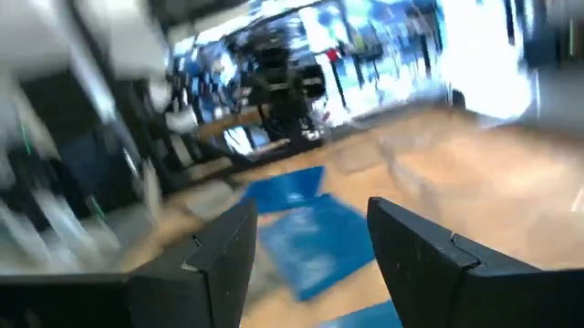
**Question:** Estimate the straight-line distance from the gripper tips to the printed blue case at (306, 240). Round it. Answer in a sentence.
**Answer:** The distance from the fingertips to the printed blue case at (306, 240) is 32 centimeters.

